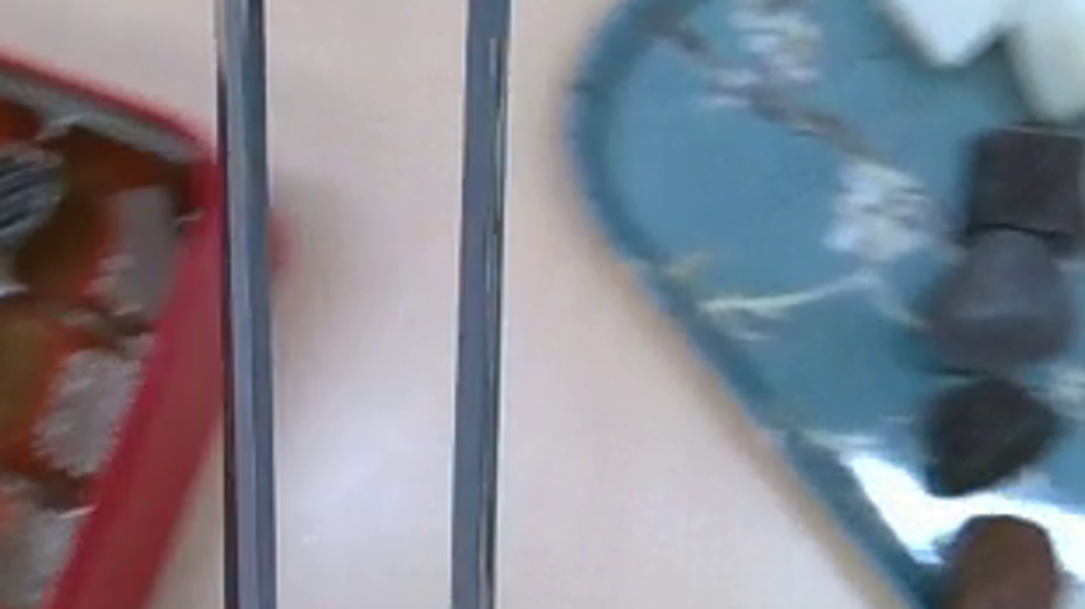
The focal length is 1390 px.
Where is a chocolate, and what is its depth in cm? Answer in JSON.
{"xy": [992, 425], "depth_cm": 30.2}
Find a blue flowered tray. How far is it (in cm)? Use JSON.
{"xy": [768, 152], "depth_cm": 33.6}
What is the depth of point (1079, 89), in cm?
30.6
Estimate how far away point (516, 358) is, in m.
0.347
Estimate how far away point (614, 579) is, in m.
0.340
